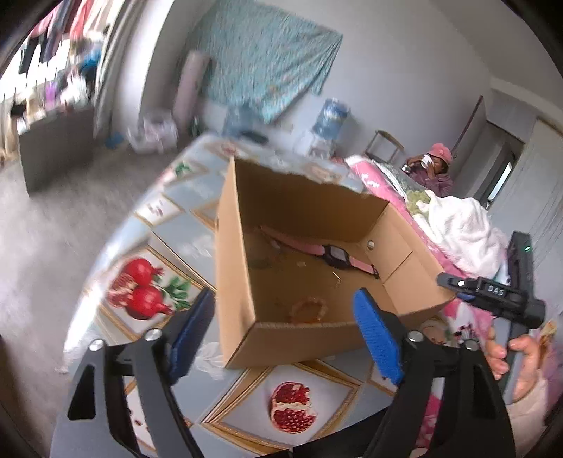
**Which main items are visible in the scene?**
Cardboard box, table cover, water bottles, hanging cloth, gripper

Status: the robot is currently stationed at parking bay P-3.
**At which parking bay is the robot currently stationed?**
The robot is currently stationed at parking bay P-3.

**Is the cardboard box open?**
Yes, the cardboard box is open.

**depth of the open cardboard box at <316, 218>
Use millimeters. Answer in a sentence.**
Seen from the camera, the open cardboard box at <316, 218> lies at a depth of 361 millimeters.

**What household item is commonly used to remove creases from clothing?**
A clothes iron

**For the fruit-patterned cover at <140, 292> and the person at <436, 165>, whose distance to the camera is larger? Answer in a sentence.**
In this photo, of the fruit-patterned cover at <140, 292> and the person at <436, 165>, the more distant one is the person.

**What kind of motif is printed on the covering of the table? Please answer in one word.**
Fruit

